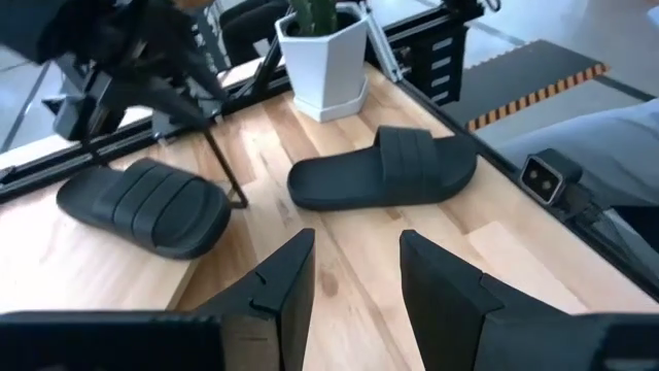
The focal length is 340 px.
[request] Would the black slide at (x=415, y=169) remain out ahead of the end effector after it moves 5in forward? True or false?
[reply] True.
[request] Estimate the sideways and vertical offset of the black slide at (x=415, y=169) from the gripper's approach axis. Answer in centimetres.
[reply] 8.6cm to the right, 5.6cm down.
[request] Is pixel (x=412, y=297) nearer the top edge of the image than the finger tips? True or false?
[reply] False.
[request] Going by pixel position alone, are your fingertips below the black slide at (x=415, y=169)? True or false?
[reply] True.
